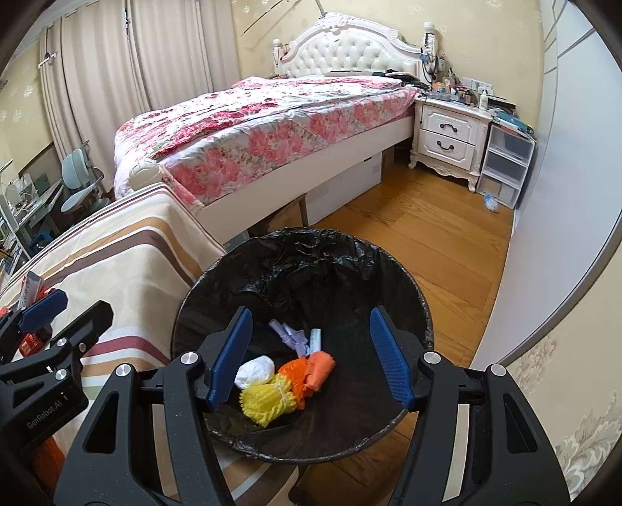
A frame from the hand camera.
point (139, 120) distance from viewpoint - 132.0 centimetres
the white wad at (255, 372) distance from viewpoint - 24.4 centimetres
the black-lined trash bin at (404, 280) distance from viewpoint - 24.5 centimetres
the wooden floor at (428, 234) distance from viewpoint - 110.1 centimetres
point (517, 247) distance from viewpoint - 78.0 centimetres
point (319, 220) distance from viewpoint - 123.1 centimetres
